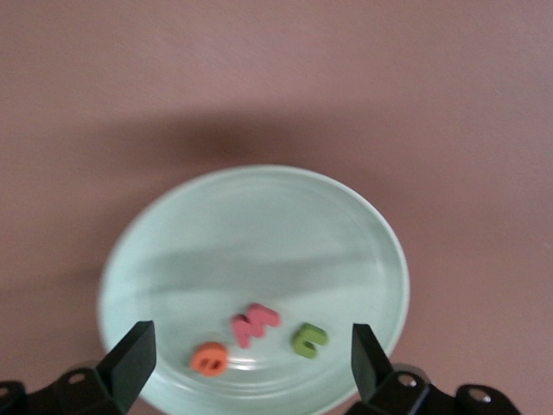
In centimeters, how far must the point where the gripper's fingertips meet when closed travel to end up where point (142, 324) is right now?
5.3

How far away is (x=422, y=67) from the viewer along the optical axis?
0.681 feet

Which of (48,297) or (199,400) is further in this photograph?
(199,400)

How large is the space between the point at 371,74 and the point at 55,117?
18.8 cm

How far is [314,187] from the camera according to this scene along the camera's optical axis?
206 mm

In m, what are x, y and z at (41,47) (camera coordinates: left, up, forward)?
(0.128, 0.087, 0.179)

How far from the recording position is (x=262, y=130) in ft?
0.679

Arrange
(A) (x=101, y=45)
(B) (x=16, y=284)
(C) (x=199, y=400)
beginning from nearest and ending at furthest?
(A) (x=101, y=45)
(B) (x=16, y=284)
(C) (x=199, y=400)

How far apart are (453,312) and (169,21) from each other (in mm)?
288

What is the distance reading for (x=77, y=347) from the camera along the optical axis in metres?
0.236

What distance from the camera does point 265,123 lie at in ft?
0.675

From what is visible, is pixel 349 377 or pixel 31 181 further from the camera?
pixel 349 377

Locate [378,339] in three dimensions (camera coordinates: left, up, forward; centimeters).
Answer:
(-7.3, -9.5, 24.2)

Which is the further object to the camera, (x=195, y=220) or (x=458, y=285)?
(x=458, y=285)

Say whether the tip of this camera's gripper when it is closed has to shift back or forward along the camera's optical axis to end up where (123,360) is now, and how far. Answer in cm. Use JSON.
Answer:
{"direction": "back", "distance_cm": 4.6}

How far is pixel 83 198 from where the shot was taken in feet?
0.673

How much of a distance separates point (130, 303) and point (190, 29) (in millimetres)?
170

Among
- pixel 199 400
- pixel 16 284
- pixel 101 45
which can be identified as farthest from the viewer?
pixel 199 400

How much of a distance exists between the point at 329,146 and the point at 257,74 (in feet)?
0.204

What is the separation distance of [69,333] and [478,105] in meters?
0.319

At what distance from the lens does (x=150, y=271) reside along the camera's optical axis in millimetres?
216

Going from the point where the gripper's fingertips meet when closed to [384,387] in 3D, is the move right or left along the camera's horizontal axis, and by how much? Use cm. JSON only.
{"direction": "right", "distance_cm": 4.3}

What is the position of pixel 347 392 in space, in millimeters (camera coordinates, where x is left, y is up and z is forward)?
(-51, -136, 246)

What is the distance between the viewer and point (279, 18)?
0.189 m

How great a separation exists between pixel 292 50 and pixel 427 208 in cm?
14.1

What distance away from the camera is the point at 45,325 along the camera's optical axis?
22.7 cm

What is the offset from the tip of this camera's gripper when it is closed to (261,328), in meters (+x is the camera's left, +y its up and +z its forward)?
(0.002, -0.026, 0.073)
